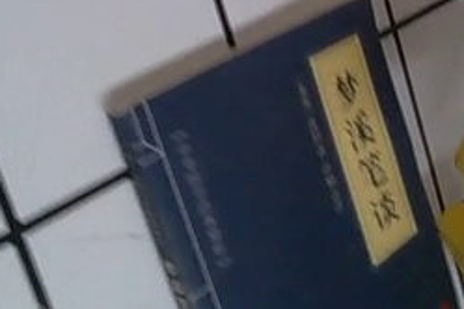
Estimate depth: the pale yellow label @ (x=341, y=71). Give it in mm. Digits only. 298
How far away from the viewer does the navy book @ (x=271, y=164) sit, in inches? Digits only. 10.6
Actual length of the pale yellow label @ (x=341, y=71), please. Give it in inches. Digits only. 3.7
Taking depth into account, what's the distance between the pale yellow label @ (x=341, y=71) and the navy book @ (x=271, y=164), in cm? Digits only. 5.3
